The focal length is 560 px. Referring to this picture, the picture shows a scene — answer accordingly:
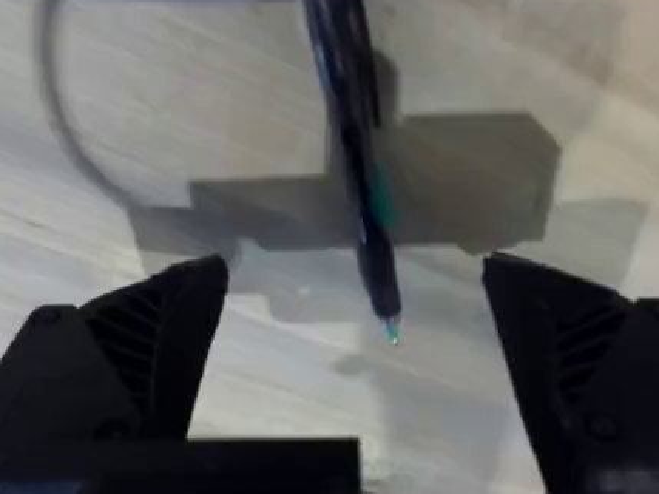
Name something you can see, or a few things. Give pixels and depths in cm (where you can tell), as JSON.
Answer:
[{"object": "thin grey cord", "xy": [57, 102]}, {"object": "pen", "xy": [357, 164], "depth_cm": 18.6}]

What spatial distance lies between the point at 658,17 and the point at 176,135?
153mm

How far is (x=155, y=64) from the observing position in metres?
0.174

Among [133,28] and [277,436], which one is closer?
[133,28]

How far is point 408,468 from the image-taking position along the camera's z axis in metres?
0.300

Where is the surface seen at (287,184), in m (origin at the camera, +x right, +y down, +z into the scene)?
(-0.014, -0.022, 0.197)

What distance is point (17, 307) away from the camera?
235 mm

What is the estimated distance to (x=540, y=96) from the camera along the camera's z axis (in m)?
0.177

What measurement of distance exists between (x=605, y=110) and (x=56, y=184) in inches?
7.35

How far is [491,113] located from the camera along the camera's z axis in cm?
18.1

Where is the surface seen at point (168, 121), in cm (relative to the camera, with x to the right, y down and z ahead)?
(-5.2, -4.1, 18.5)

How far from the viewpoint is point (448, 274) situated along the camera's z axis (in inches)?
8.66

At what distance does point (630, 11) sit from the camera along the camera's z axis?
0.161 metres

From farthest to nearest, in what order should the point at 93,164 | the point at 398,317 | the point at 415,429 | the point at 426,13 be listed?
the point at 415,429 → the point at 398,317 → the point at 93,164 → the point at 426,13

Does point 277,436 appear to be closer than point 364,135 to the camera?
No

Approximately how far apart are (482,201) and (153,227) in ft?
0.393

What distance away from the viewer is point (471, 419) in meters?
0.275

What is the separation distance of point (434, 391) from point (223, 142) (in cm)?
15.1
